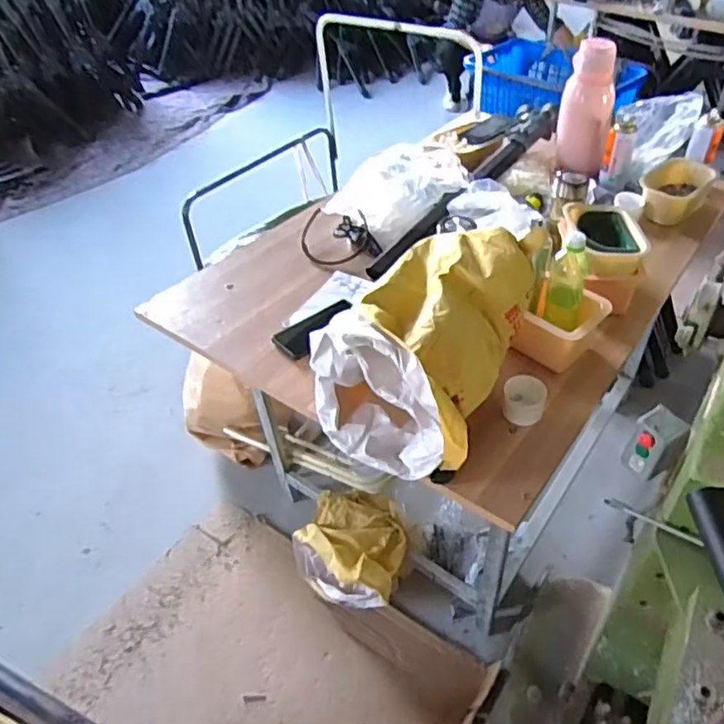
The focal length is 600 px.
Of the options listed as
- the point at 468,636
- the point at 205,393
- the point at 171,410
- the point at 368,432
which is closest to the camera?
the point at 368,432

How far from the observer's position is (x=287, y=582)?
1.531 metres

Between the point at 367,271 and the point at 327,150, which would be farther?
the point at 327,150

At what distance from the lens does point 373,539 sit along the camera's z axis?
139.4 centimetres

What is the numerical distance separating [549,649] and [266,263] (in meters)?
1.035

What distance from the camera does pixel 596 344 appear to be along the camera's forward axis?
40.35 inches

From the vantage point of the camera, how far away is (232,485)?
1.802 m

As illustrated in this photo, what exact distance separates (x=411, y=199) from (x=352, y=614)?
99.1cm

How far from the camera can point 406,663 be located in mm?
1379

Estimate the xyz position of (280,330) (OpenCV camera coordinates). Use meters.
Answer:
(-0.141, -0.057, 1.108)

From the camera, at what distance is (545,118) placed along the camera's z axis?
150.9 centimetres

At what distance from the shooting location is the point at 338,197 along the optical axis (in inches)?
52.88

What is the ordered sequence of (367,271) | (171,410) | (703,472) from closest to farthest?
(703,472), (367,271), (171,410)

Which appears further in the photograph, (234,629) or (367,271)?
(234,629)

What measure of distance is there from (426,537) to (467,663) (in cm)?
31.0

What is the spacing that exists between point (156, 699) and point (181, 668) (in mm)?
74

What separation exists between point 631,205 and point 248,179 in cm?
138.8

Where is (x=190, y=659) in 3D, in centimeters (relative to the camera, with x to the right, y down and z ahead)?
(-38.5, 68.6, 143.3)

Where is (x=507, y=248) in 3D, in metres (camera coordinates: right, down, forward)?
(0.216, -0.167, 0.860)

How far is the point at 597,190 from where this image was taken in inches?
52.55

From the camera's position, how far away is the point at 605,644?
0.984 metres

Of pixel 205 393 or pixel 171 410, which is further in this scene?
pixel 171 410

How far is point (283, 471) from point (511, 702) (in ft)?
2.587
